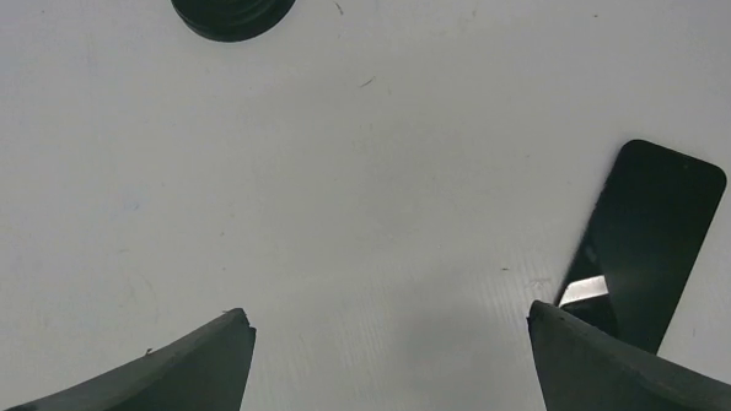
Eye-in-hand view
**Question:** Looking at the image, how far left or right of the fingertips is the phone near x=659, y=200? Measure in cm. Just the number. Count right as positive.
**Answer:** 17.6

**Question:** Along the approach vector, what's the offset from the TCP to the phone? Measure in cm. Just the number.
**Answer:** 14.9

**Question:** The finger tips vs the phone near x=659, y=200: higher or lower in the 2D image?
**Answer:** lower

